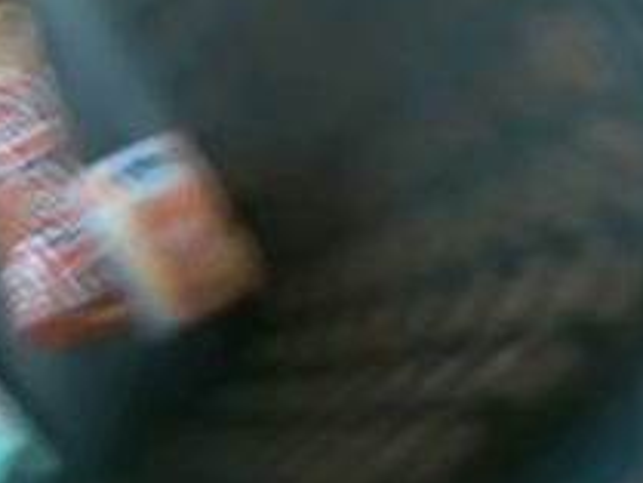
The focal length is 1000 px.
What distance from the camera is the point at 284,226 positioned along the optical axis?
416mm

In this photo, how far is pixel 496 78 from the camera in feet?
1.020

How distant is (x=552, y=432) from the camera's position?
266mm

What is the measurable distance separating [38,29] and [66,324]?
0.438 ft

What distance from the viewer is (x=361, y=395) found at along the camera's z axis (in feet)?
1.112

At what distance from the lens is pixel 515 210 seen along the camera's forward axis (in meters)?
0.322

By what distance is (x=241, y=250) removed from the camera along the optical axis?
42.3 centimetres

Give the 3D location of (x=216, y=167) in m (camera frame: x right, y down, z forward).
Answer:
(-0.046, -0.033, 0.435)

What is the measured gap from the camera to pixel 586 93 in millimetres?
290

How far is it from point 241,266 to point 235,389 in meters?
0.050

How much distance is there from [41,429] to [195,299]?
7.9 centimetres

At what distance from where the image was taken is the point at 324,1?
34.8cm

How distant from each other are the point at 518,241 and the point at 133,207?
6.10 inches

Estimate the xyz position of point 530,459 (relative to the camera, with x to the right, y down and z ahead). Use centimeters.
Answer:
(5.0, 5.3, 26.2)

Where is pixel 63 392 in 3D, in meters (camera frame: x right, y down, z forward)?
(-0.104, 0.060, 0.398)

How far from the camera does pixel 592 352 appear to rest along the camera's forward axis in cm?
28.5

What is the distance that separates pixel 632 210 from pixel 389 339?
100 millimetres

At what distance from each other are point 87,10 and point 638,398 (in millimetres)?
294
